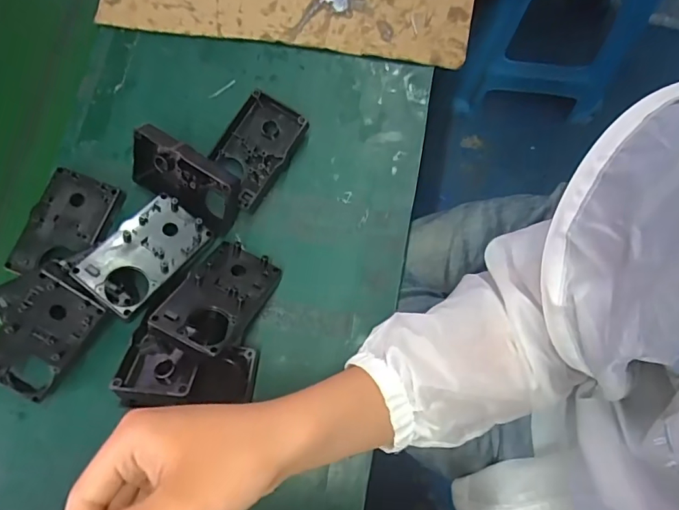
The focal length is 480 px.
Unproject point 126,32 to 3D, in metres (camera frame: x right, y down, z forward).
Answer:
(-0.220, -0.230, 0.492)

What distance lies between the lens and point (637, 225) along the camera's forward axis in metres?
0.285

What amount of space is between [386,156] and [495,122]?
3.103ft

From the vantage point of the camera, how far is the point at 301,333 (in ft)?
1.398

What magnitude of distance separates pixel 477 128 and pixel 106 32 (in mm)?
1013

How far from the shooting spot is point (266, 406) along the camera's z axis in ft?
1.008

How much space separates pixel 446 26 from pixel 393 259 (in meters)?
0.246

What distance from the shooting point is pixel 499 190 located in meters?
1.343

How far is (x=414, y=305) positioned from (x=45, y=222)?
0.365 m

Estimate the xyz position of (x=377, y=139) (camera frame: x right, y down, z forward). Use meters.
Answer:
(0.037, -0.111, 0.452)

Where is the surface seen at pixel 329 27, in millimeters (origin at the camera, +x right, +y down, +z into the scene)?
(-10, -229, 473)

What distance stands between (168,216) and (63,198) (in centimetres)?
10.1

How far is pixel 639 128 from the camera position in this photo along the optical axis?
1.000ft

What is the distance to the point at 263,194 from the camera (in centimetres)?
44.5

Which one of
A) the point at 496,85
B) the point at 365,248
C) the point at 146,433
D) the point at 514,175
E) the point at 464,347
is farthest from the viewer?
the point at 514,175

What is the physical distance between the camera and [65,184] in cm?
43.4

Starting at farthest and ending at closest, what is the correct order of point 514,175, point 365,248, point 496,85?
point 514,175 > point 496,85 > point 365,248

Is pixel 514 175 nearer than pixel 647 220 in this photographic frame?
No

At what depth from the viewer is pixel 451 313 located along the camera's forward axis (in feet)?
1.219

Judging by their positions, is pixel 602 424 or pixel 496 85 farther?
pixel 496 85

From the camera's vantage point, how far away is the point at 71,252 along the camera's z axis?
42.6 cm

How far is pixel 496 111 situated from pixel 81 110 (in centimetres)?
106.6

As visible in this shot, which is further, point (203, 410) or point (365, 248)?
point (365, 248)
